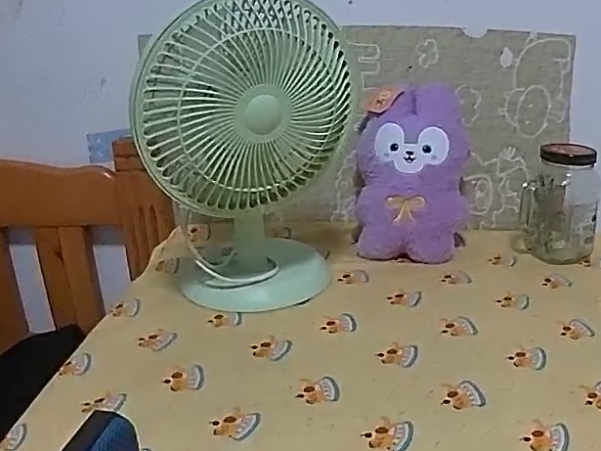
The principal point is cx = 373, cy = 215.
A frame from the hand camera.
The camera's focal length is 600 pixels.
where is the green desk fan relative to the camera? answer as x, y, z in millimetres, using x right, y down, z forward.
=> (-123, -137, 505)
What is the position of the purple plush toy in millimetres, measured from the camera along the axes x right, y down, z forward?
=> (35, -115, 722)
